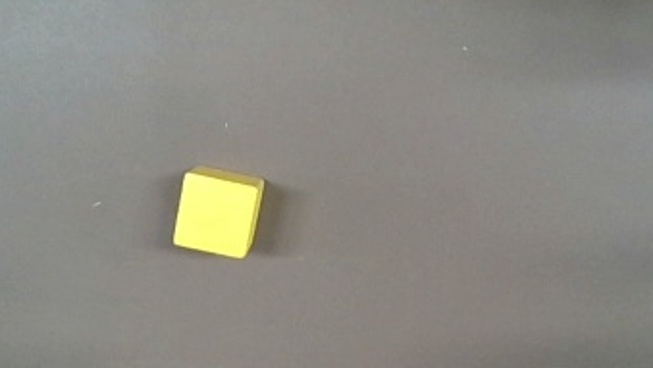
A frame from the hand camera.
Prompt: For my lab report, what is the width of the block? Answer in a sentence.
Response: My estimate is 53 mm.

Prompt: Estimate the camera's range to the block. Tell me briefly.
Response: Roughly 490 mm.

